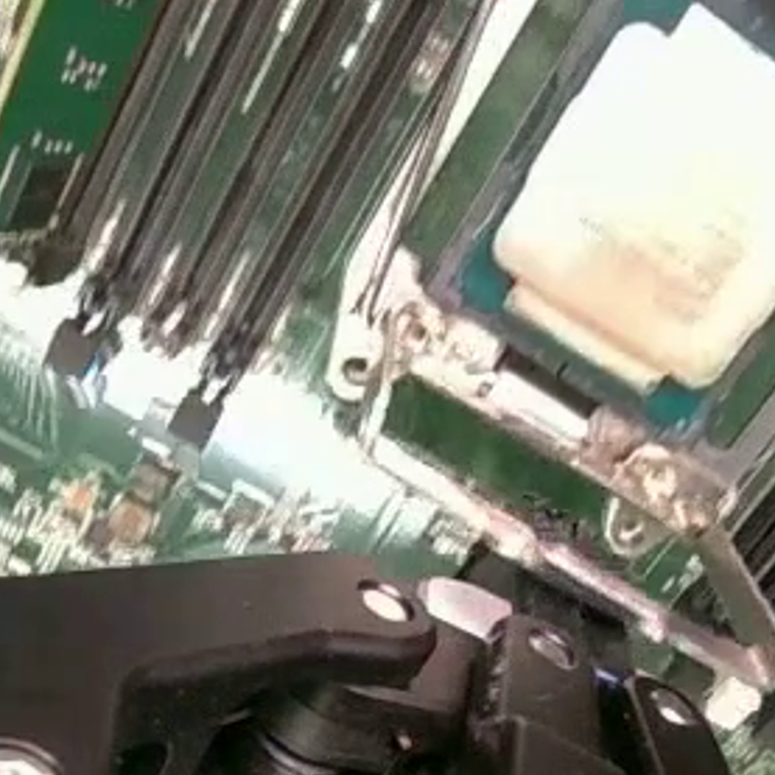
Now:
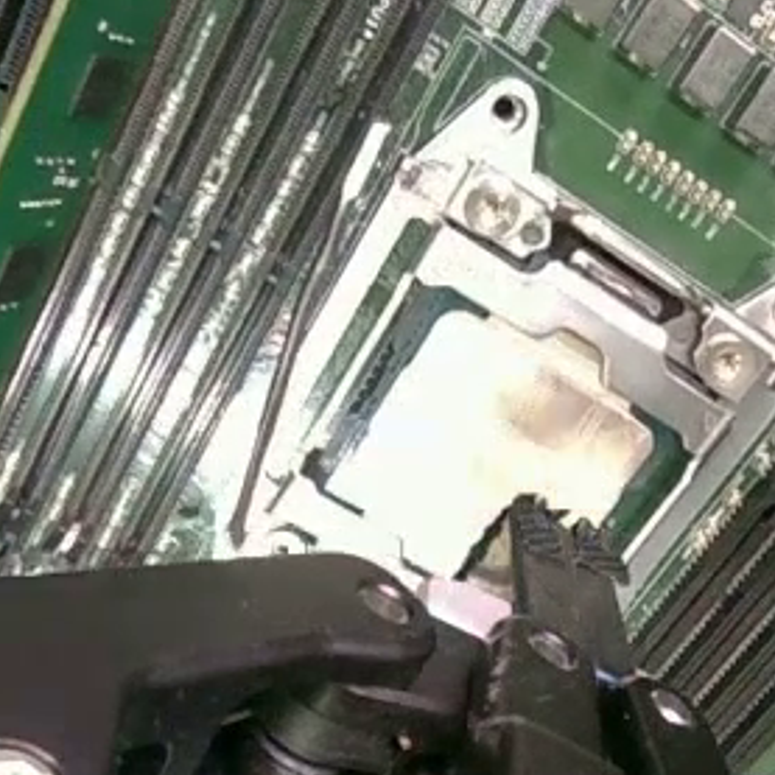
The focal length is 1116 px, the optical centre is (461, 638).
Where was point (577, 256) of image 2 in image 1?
out of view
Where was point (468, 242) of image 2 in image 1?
out of view
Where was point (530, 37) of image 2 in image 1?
out of view
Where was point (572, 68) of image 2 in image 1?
out of view
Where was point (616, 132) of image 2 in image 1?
out of view
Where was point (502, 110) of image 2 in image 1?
out of view
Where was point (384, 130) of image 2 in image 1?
out of view
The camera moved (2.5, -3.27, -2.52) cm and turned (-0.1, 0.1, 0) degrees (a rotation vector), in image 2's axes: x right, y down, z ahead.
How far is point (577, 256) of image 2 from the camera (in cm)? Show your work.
Same point in image 1: out of view, so can't triangulate
Estimated depth ≈ 17.7 cm
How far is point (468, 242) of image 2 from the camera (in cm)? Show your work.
Same point in image 1: out of view, so can't triangulate
Estimated depth ≈ 17.4 cm
